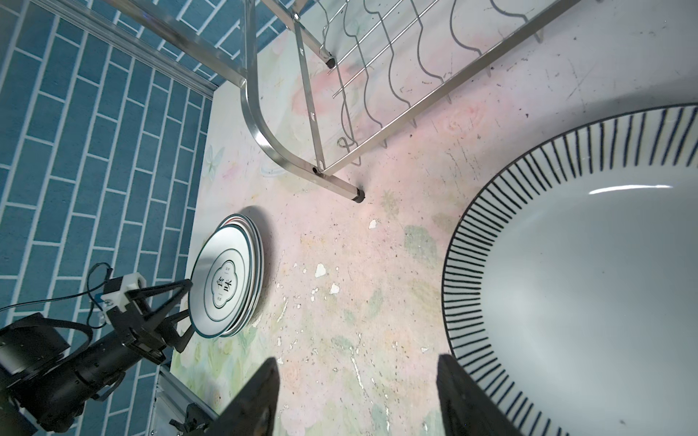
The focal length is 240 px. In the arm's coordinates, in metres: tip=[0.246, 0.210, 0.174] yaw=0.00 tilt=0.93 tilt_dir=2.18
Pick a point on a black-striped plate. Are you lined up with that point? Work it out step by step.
Black-striped plate: at (566, 283)
Spot straight below the gripper: (445, 333)
Gap right in the image ≈ 0.073 m
Gap up in the image ≈ 0.033 m
Image right, in the arm's axes = (cos(yaw), sin(yaw)) = (cos(0.00), sin(0.00)) = (1.000, 0.000)
Image up, in the arm's axes = (-sin(yaw), cos(yaw)) = (0.000, 1.000)
Move = gap right × image right + gap up × image up = 0.073 × (1.000, 0.000) + 0.033 × (0.000, 1.000) = (0.073, 0.033) m
Goal = tip + move = (0.246, 0.210) + (0.073, 0.033) = (0.319, 0.243) m
Distance to move = √(0.073² + 0.033²) = 0.080 m
Lined up (within 0.02 m)? 0.080 ≥ 0.02, so no
